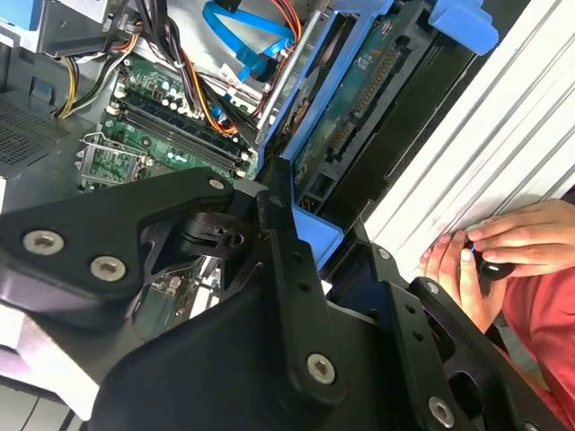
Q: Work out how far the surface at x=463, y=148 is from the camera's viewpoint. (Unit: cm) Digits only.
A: 42.5
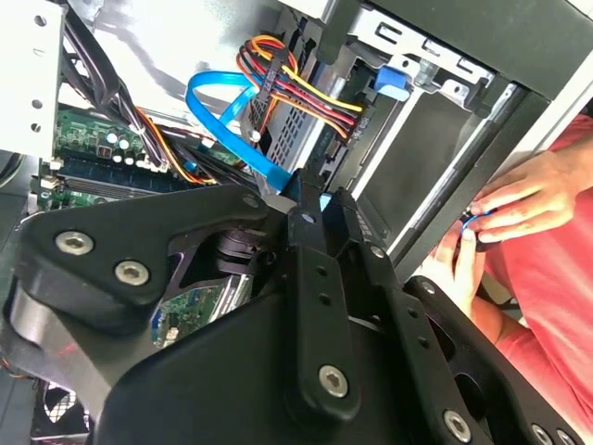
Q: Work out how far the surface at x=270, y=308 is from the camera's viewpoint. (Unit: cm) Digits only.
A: 8.2
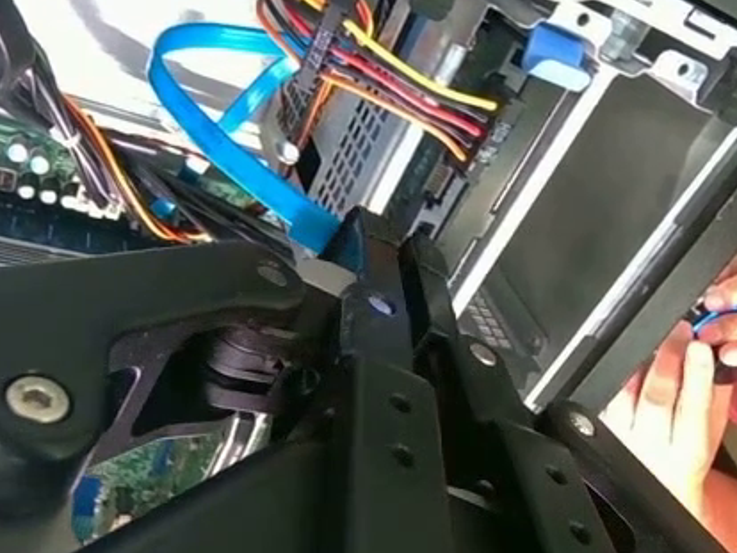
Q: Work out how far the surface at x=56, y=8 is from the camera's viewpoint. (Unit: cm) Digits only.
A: 28.7
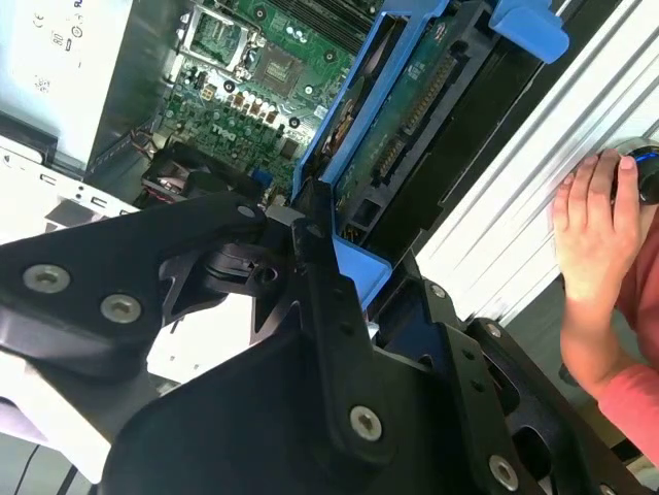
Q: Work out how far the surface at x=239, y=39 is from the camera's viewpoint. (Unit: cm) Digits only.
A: 38.9
